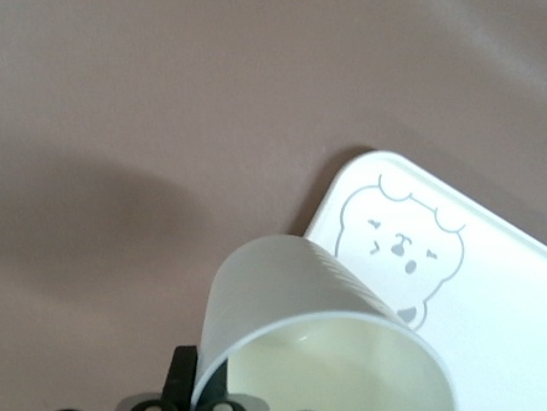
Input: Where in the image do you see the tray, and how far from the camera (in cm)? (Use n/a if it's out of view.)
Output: (525, 306), 37.1 cm
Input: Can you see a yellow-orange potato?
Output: No.
